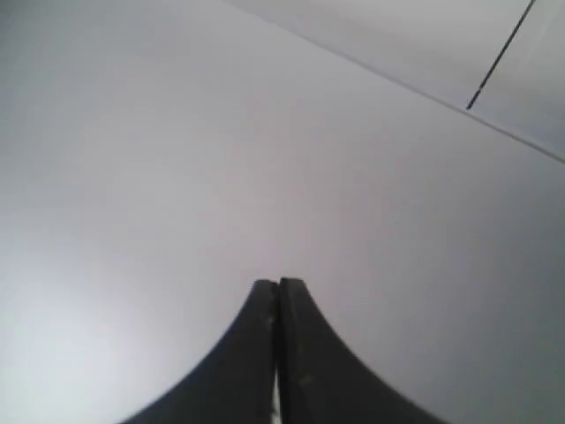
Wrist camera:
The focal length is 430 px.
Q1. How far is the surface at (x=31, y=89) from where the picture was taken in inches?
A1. 41.1

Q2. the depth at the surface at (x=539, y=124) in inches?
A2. 37.4

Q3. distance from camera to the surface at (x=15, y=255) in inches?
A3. 37.8

